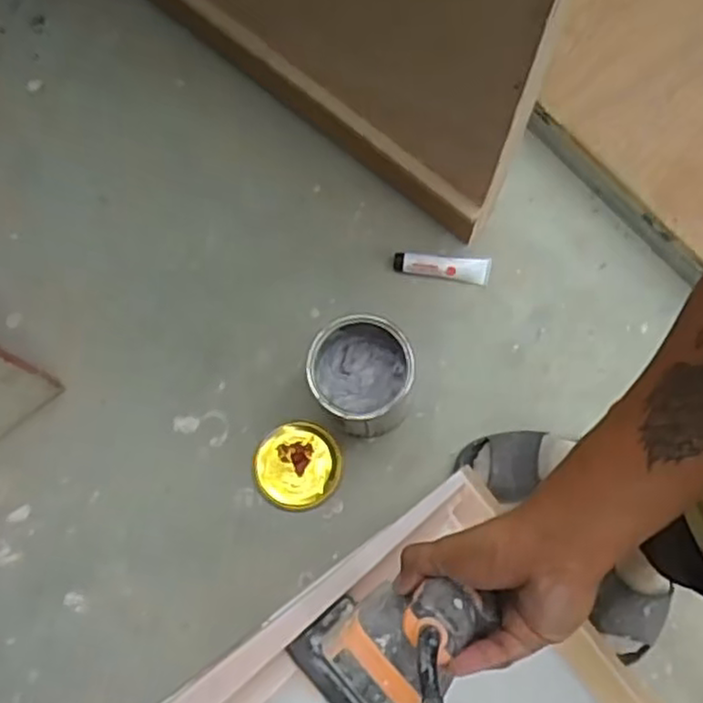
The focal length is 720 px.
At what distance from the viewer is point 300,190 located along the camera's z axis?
4.690 feet

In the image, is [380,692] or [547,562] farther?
[380,692]

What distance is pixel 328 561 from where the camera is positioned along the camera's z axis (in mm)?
1237

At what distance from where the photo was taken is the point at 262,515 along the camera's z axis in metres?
1.223

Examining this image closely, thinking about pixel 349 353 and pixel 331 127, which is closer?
pixel 349 353

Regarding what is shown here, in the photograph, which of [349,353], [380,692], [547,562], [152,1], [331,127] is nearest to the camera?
[547,562]

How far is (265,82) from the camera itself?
137.8 cm

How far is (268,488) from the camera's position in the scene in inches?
48.33

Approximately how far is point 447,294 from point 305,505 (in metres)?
0.463

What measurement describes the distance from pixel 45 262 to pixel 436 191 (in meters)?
0.744

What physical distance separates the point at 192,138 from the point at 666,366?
1211 millimetres

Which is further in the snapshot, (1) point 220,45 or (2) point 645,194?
(1) point 220,45

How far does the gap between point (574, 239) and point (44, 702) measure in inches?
48.57

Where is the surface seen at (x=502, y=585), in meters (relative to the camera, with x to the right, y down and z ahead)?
(0.094, 0.147, 0.443)

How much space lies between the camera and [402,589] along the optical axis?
0.485m

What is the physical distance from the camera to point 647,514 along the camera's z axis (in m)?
0.401

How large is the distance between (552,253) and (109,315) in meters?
0.833

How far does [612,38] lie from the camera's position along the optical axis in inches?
51.38

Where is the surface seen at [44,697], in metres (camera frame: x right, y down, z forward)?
(-0.505, 0.569, 1.174)

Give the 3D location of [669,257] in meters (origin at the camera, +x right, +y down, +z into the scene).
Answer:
(0.573, -0.168, 1.295)

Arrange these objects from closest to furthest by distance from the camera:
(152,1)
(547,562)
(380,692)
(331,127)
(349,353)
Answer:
(547,562), (380,692), (349,353), (331,127), (152,1)

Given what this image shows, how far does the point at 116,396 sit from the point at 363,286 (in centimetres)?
47.9

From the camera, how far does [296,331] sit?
130.5 cm
